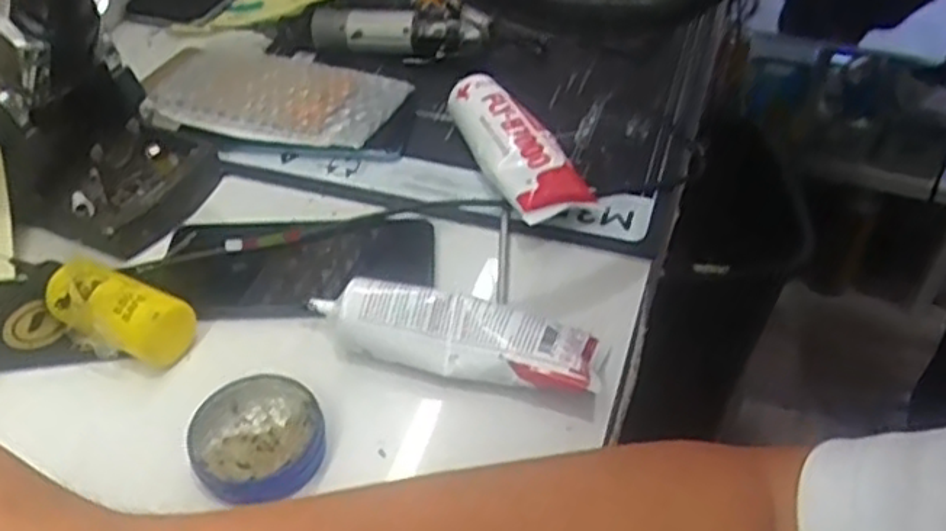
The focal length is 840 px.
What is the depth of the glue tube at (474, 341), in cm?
44.4
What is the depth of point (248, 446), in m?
0.401
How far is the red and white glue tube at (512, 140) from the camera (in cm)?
55.8
